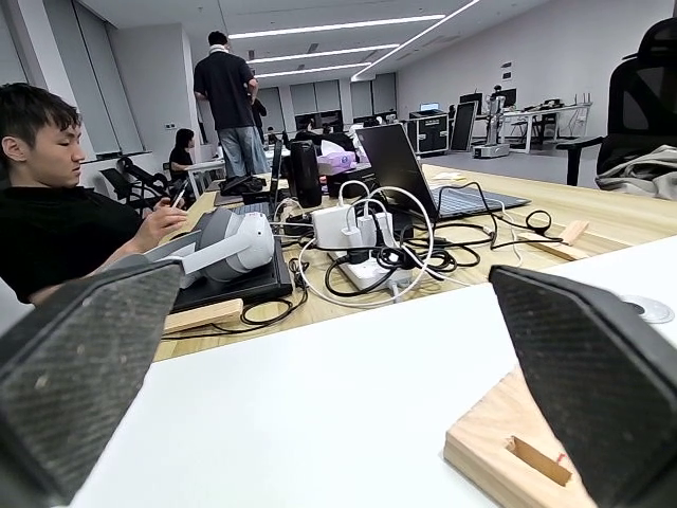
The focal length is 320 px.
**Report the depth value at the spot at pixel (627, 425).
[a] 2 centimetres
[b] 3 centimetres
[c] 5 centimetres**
[c]

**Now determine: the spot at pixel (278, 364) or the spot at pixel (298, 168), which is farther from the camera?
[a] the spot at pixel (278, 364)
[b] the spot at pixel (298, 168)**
[b]

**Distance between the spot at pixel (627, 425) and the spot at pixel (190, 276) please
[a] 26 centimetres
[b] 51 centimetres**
[b]

